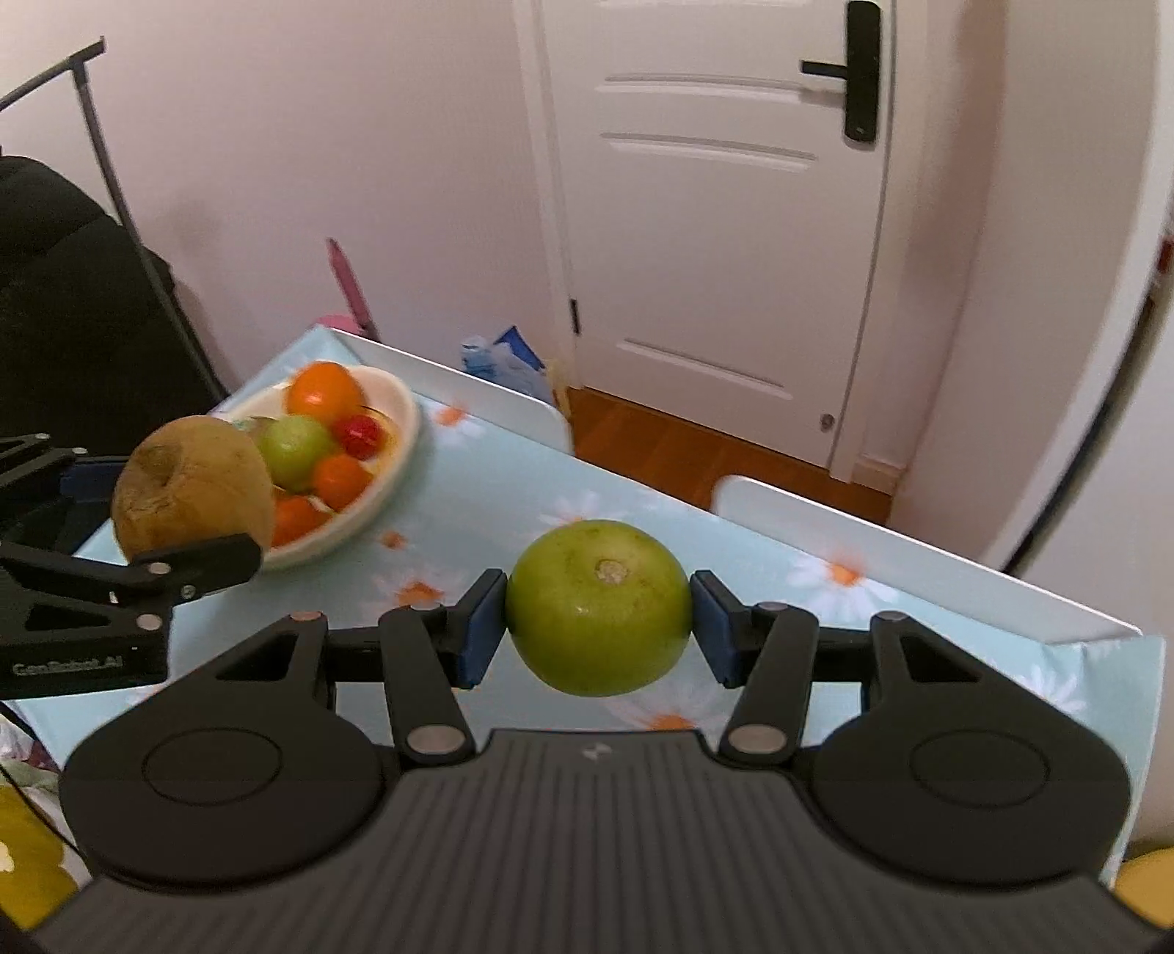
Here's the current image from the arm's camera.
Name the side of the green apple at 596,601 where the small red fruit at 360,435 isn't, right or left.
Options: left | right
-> right
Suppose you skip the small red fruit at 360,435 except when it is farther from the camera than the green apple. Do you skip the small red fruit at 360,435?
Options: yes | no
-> no
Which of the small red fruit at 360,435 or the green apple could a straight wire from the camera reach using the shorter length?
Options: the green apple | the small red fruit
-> the green apple
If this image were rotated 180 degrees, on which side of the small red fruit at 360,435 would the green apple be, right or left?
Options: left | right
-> left
